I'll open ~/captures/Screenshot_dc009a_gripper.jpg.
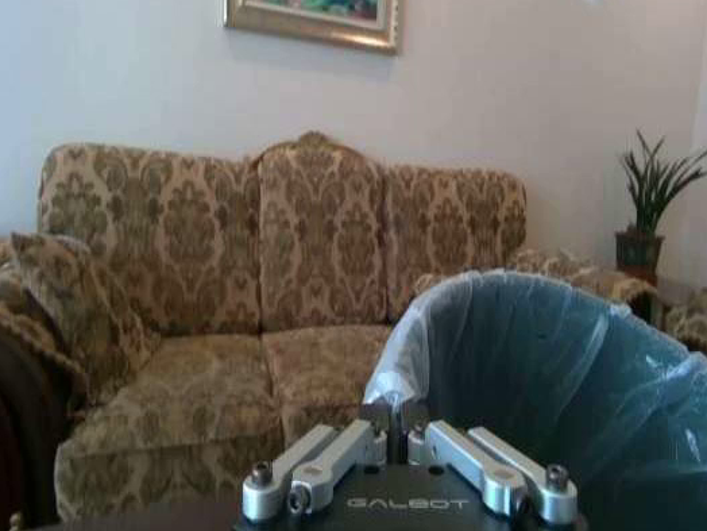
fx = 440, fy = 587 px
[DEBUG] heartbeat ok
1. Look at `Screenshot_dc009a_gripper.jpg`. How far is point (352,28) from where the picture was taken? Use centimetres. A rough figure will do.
208 centimetres
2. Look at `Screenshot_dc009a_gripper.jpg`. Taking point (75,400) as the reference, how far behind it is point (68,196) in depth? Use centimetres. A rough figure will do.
40 centimetres
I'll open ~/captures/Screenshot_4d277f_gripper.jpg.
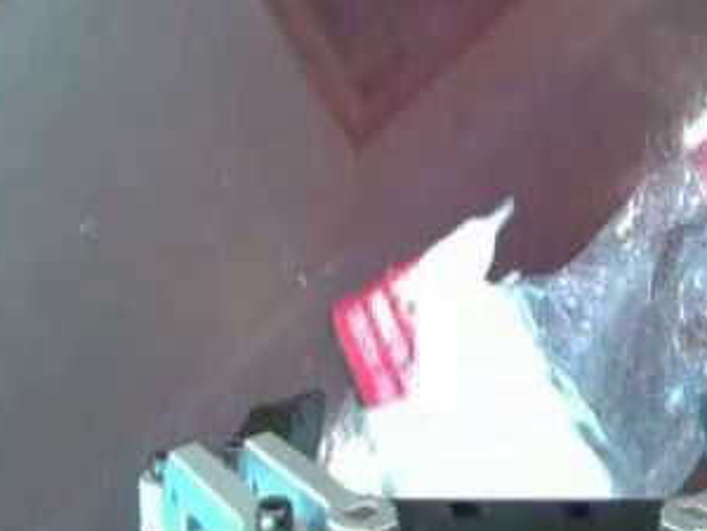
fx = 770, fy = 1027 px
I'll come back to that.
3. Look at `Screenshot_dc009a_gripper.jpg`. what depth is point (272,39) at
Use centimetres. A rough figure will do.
199 centimetres
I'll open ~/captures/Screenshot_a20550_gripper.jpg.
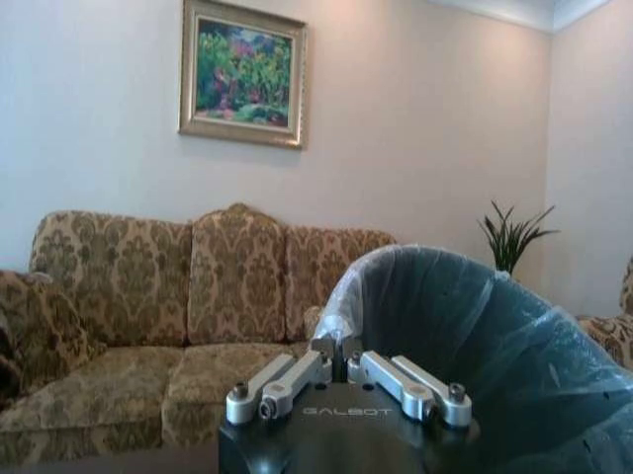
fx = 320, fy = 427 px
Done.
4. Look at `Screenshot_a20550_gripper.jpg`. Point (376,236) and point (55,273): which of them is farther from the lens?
point (376,236)
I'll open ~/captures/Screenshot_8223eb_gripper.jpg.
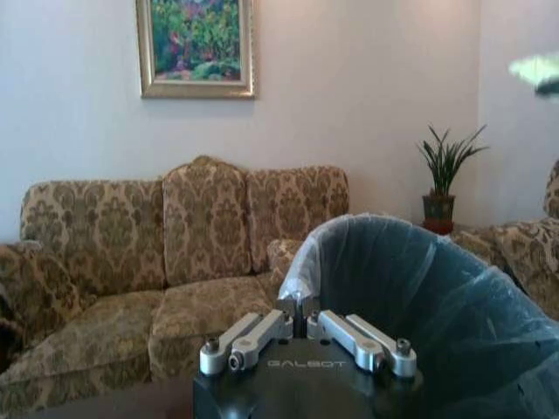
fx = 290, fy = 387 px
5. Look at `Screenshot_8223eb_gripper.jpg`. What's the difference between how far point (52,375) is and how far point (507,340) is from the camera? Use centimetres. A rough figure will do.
81 centimetres
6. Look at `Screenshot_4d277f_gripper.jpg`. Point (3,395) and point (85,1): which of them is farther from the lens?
point (85,1)
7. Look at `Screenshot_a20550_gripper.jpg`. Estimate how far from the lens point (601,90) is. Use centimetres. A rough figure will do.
251 centimetres
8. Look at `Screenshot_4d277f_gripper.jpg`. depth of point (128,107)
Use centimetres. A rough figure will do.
42 centimetres
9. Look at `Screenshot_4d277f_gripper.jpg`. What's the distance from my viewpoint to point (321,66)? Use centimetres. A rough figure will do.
36 centimetres
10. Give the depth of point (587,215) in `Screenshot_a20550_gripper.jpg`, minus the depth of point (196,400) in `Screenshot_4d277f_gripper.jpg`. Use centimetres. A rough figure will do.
233 centimetres
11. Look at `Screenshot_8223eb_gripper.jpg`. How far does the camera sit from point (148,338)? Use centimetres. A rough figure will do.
121 centimetres
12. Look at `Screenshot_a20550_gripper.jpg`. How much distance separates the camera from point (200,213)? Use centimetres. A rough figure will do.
207 centimetres
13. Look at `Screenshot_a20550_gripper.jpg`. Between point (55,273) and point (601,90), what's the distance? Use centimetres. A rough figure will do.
380 centimetres
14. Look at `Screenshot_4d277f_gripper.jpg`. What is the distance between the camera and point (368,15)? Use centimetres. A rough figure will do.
36 centimetres
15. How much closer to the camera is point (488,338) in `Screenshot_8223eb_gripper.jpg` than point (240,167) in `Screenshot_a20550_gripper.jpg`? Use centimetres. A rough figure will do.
189 centimetres
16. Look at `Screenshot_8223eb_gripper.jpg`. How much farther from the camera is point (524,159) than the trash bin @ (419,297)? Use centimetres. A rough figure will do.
225 centimetres
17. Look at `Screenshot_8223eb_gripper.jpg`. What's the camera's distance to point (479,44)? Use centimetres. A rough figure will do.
280 centimetres
